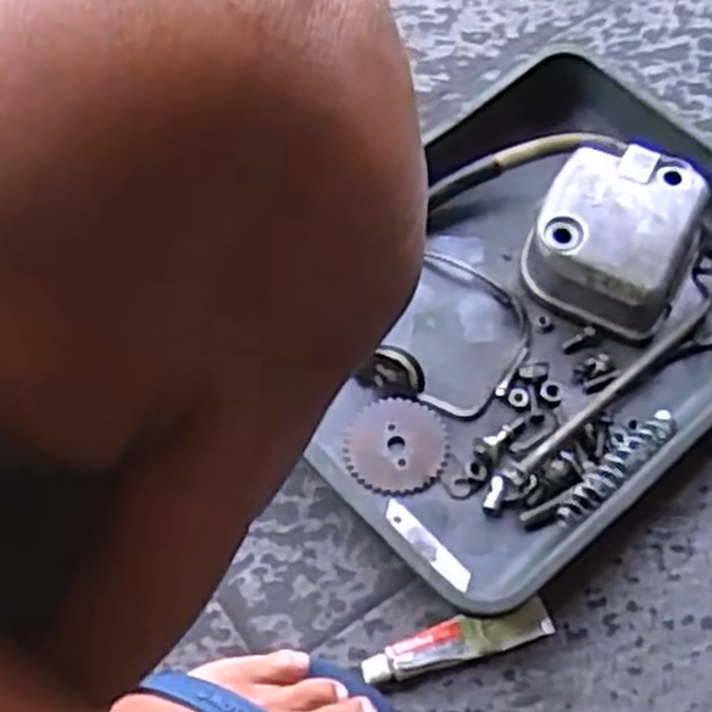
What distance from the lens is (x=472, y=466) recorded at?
0.59 m

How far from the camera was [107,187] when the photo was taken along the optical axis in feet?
0.61

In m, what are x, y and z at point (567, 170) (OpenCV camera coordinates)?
(0.138, -0.121, 0.642)

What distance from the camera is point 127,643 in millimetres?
270

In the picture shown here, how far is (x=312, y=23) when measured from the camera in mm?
189

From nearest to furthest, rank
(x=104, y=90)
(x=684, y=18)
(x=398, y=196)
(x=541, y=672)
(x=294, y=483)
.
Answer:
(x=104, y=90) < (x=398, y=196) < (x=541, y=672) < (x=294, y=483) < (x=684, y=18)

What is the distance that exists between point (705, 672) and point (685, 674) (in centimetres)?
1.1

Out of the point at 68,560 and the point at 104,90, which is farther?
the point at 68,560

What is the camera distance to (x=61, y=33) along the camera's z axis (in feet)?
0.56

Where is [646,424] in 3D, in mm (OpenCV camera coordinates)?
(180, 43, 596)

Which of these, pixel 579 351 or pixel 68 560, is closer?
pixel 68 560

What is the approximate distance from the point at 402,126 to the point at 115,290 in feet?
0.23

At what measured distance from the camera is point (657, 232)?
0.62 m

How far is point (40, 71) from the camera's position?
174 millimetres

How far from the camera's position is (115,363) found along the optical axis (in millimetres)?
208

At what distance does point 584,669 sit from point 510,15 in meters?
0.52

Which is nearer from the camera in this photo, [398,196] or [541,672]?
[398,196]

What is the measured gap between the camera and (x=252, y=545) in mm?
582

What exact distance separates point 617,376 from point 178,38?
0.49 meters

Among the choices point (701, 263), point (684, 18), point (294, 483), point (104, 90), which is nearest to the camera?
point (104, 90)

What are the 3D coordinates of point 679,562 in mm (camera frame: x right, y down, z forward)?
(192, 123, 568)

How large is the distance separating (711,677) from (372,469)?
0.753 ft

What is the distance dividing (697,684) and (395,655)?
0.561 feet
